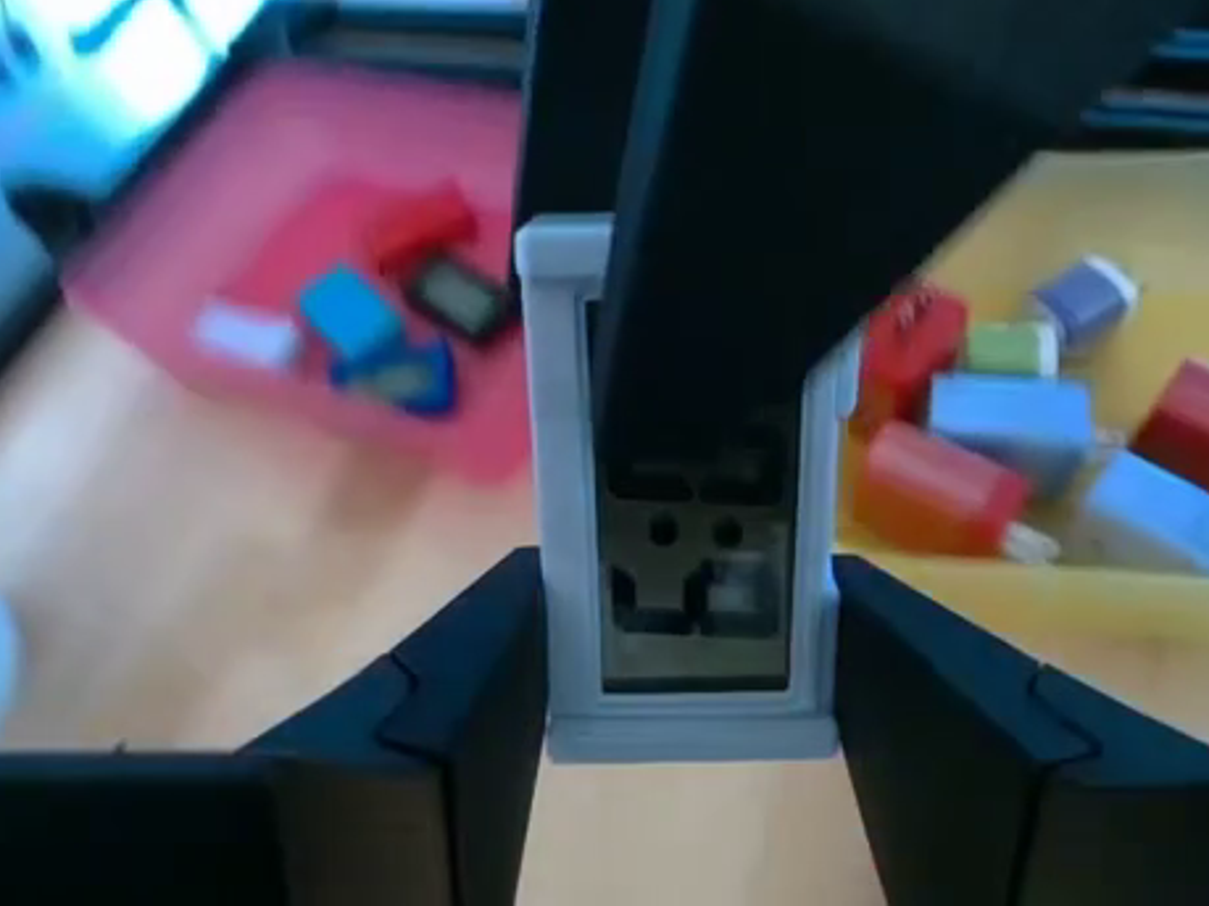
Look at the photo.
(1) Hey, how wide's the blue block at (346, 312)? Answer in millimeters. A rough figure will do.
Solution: Roughly 36 millimeters.
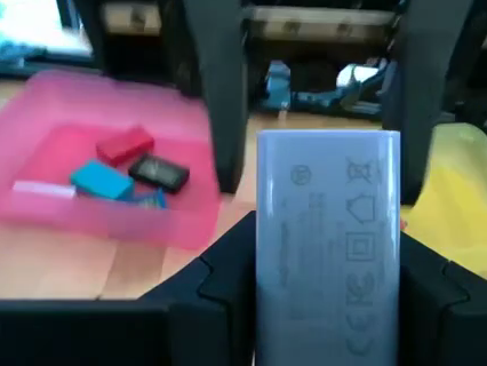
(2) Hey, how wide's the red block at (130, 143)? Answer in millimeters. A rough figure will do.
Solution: Roughly 35 millimeters.
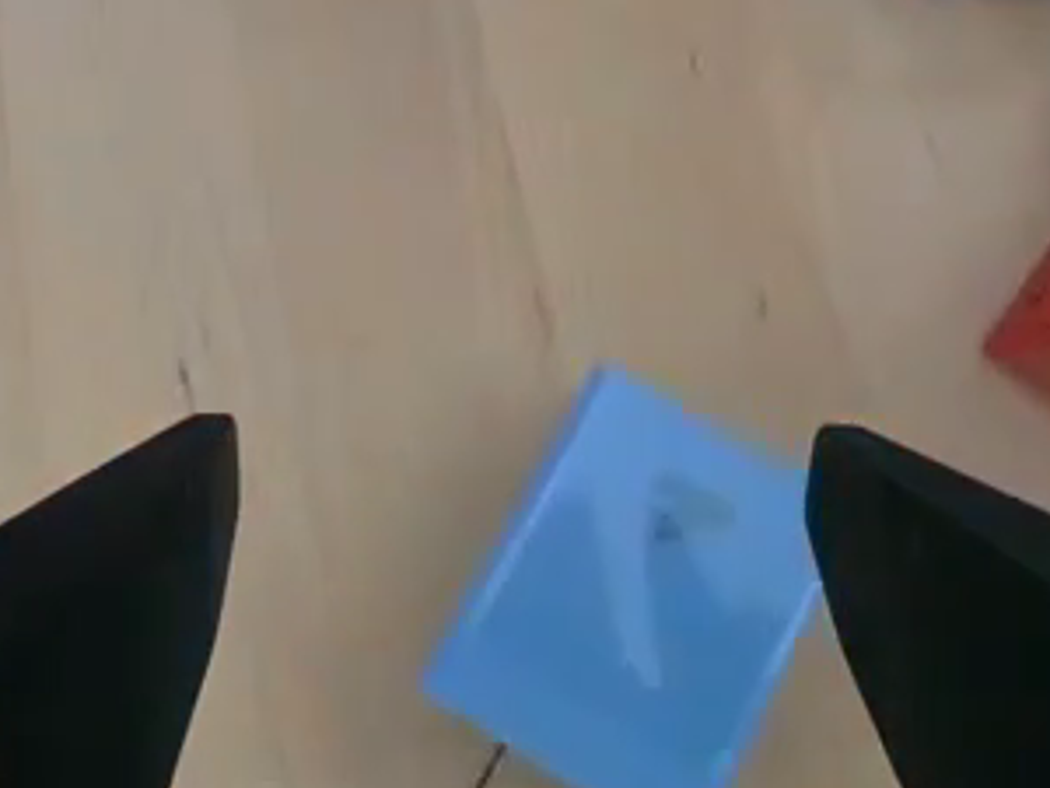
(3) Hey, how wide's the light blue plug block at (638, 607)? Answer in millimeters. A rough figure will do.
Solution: Roughly 42 millimeters.
